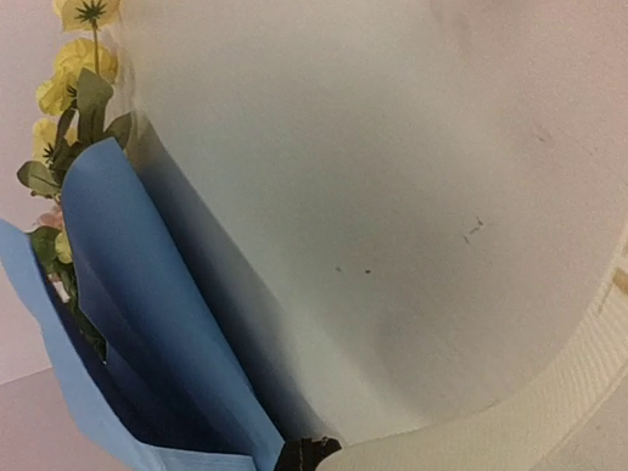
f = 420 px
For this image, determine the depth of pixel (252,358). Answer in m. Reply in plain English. The camera sees pixel (252,358) at a depth of 0.203 metres.
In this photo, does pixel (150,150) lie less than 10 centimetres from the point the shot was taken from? No.
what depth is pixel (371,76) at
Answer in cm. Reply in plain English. Measured from the camera, pixel (371,76) is 10.7 centimetres away.
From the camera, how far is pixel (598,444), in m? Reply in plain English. The camera sees pixel (598,444) at a depth of 0.077 metres.
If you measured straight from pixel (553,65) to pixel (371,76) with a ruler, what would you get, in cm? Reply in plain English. The estimated distance from pixel (371,76) to pixel (553,65) is 5.0 centimetres.
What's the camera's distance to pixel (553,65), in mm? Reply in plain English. In camera coordinates, pixel (553,65) has a depth of 71 millimetres.
